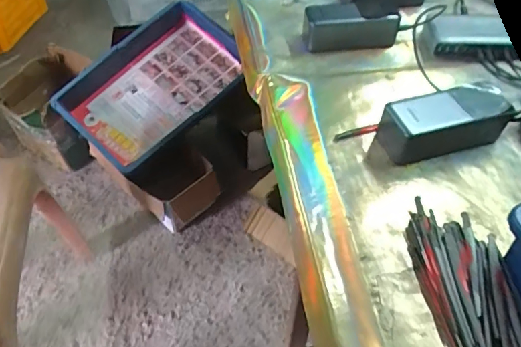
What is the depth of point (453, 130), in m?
0.457
